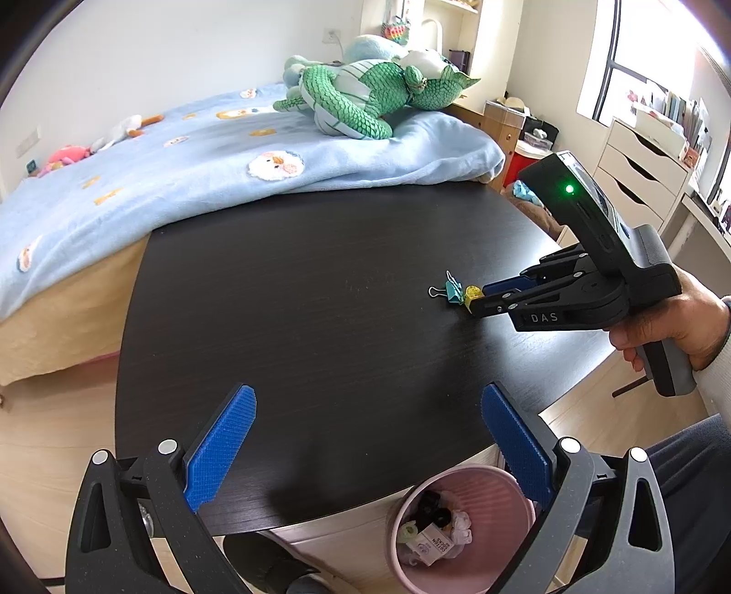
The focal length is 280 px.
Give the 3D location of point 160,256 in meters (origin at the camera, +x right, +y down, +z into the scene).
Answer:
(-0.262, -0.068, 0.280)

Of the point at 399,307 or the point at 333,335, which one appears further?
the point at 399,307

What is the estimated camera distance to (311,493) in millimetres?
150

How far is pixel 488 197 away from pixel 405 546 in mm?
635

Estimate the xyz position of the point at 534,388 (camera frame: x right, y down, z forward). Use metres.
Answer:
(0.146, 0.069, 0.210)

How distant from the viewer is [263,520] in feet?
0.44

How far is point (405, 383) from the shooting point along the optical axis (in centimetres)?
20.9

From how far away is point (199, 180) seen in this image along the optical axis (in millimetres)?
331

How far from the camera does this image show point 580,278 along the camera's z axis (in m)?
0.14

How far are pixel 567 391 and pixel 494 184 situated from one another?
0.45 metres

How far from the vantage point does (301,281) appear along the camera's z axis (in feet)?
0.88

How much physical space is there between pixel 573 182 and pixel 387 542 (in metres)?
0.39

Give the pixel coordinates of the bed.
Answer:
(137, 182)

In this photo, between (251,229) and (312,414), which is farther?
(251,229)

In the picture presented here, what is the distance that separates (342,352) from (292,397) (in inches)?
2.15

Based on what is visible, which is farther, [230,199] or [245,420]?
[230,199]

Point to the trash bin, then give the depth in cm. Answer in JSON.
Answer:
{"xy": [457, 526], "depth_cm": 37.9}

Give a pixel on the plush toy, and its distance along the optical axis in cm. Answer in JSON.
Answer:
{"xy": [365, 95], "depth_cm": 40.7}

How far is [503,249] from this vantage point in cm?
33.7

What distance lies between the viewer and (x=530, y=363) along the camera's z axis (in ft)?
0.74
